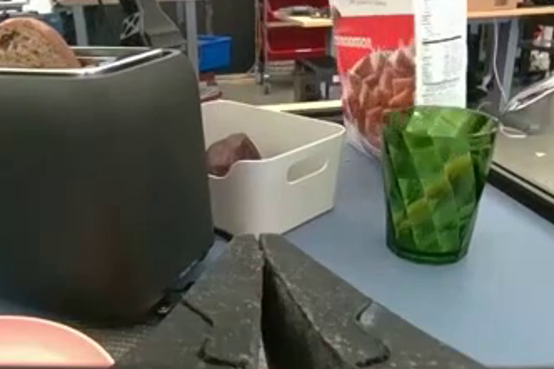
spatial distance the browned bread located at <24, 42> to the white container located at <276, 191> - 23.4 cm
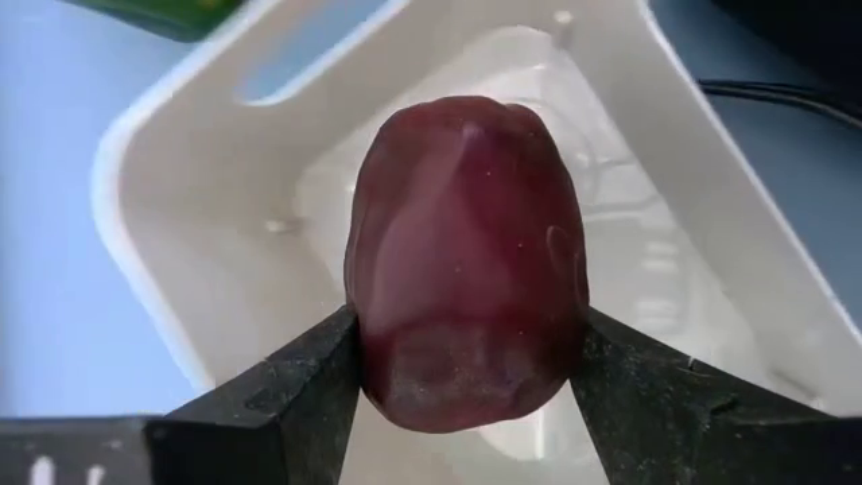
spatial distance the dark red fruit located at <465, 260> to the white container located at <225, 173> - 9.8 cm
